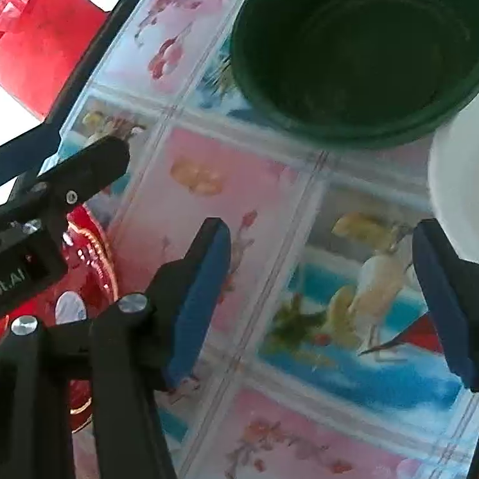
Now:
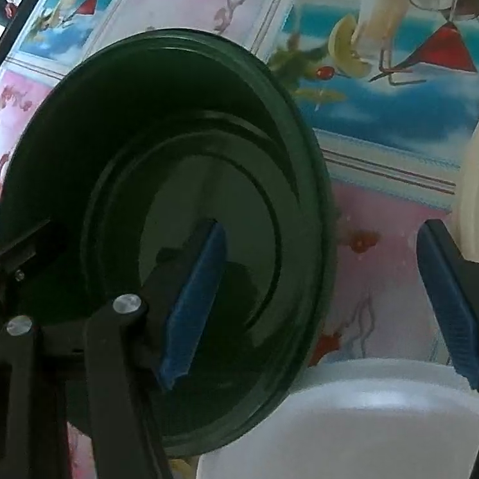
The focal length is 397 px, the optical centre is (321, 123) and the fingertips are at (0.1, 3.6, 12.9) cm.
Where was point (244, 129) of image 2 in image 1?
[429, 0]
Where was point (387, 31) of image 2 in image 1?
out of view
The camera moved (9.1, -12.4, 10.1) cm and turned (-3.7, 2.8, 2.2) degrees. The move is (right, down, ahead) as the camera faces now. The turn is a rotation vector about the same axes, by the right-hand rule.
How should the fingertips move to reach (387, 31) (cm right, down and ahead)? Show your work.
Match in image 1: out of view, so can't triangulate
Depth by eye ≈ 20.0 cm
Right of the camera ≈ 3.4 cm
Down from the camera ≈ -4.8 cm
From the fingertips = (right, down, depth) − fingertips = (3.4, -4.8, 20.0) − (0.1, 3.6, 12.9) = (3.3, -8.4, 7.1) cm
If I closed now, would that point be between the fingertips? no
